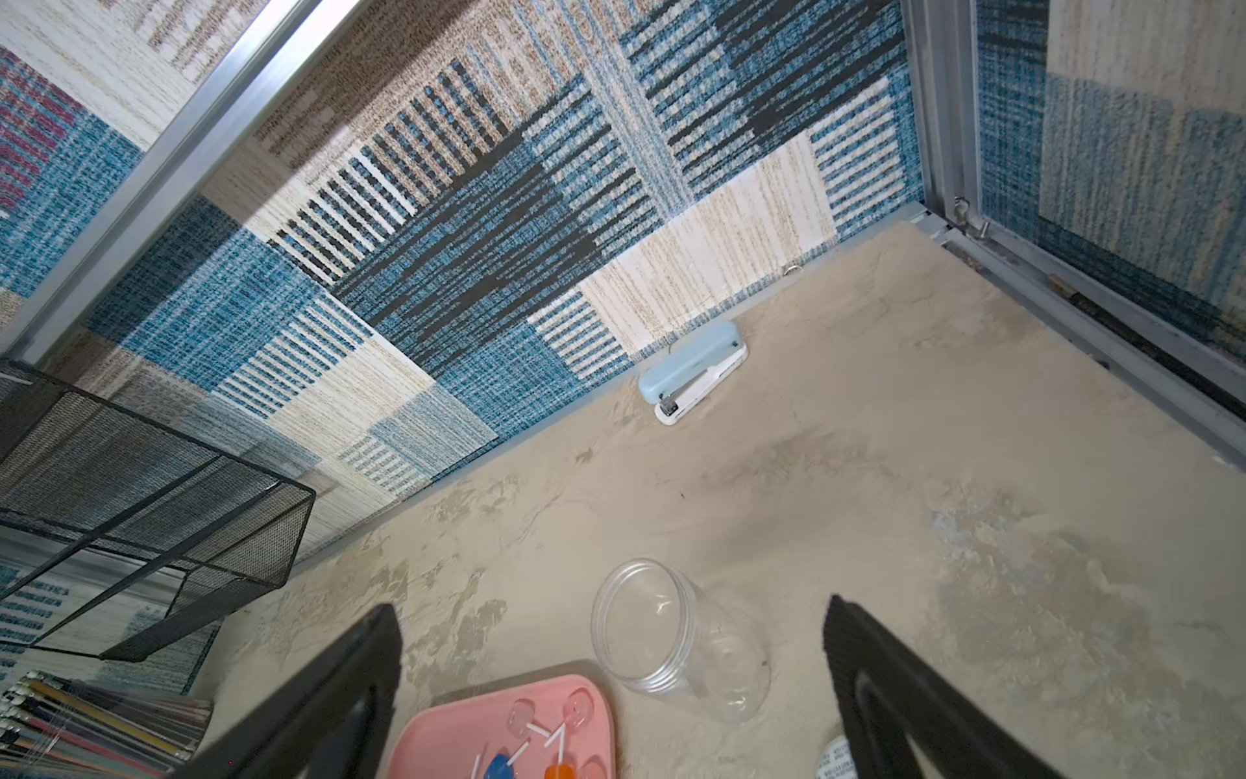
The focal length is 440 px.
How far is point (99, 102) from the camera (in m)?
0.329
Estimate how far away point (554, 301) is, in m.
0.489
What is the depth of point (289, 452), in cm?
58.8
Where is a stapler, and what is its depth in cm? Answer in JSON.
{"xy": [703, 358], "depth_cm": 40.4}
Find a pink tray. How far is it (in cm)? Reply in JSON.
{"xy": [448, 734], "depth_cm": 36.4}
